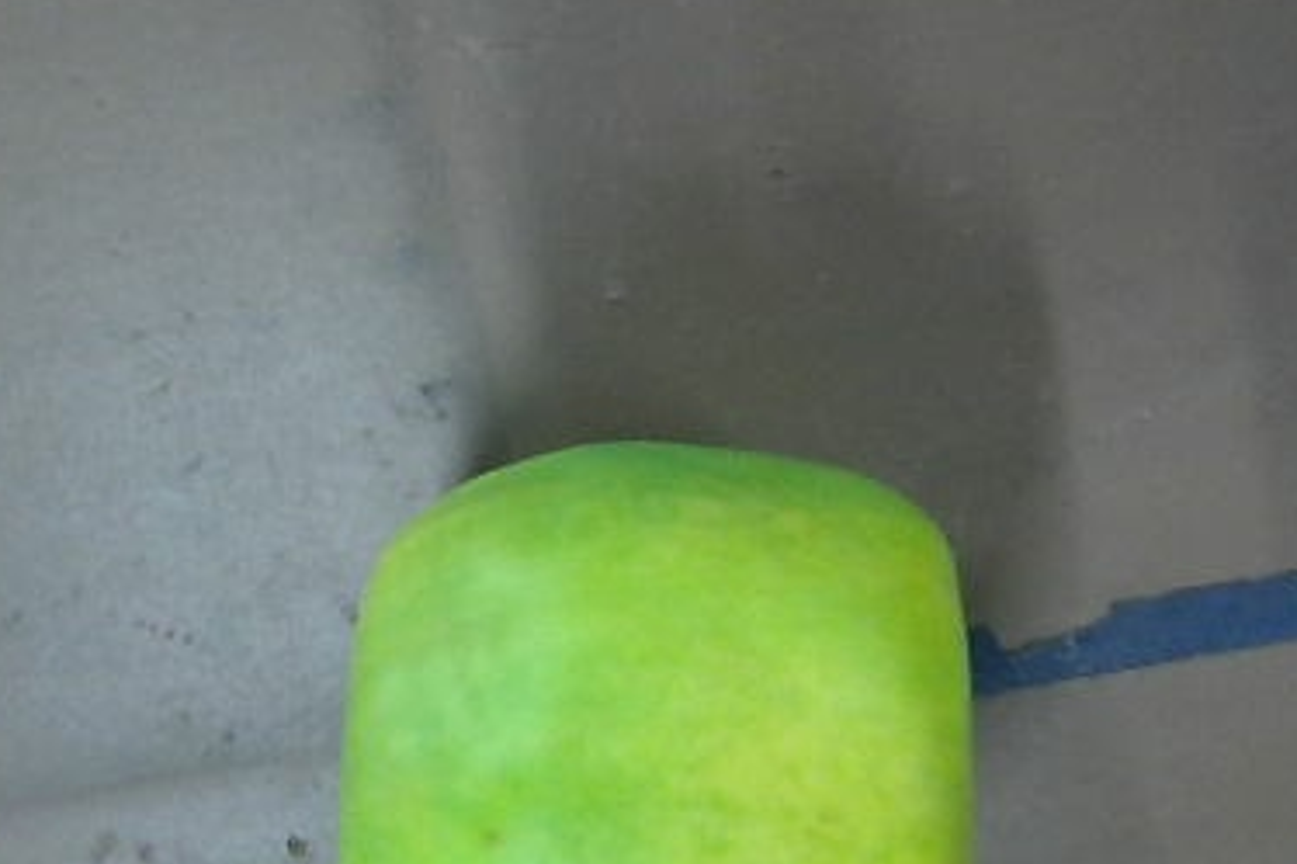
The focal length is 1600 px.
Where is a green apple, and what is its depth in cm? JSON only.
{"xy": [657, 785], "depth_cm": 16.0}
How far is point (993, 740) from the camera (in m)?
0.223
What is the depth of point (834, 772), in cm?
16.3
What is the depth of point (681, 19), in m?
0.201
